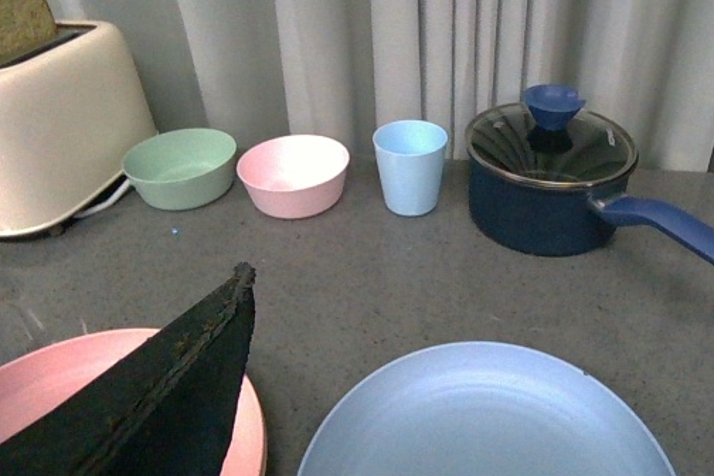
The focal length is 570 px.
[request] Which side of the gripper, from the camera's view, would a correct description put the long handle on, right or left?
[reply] right
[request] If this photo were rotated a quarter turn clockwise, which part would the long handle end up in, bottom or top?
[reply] bottom
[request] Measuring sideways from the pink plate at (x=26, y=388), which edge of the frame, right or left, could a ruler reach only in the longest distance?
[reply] right
